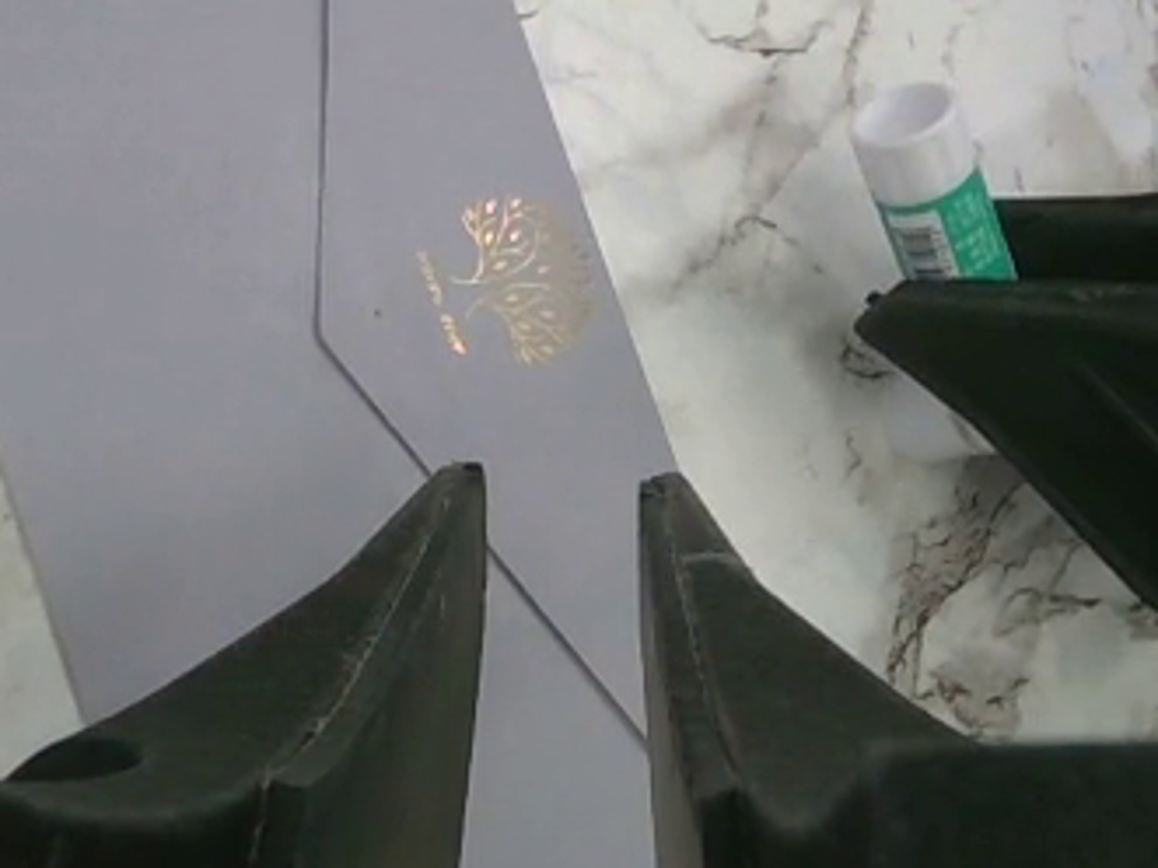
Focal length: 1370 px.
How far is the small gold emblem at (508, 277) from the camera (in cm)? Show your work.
True size ≈ 3.1 cm
Edge pixels: (476, 201), (544, 363)
Size in pixels = sqrt((544 - 476)^2 + (363 - 201)^2) = 176 px
Depth = focal length * true size / size in pixels = 1370 * 3.1 / 176 = 24.1 cm
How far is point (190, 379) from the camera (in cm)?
21.4
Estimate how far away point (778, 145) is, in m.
0.288
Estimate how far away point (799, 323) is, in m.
0.281
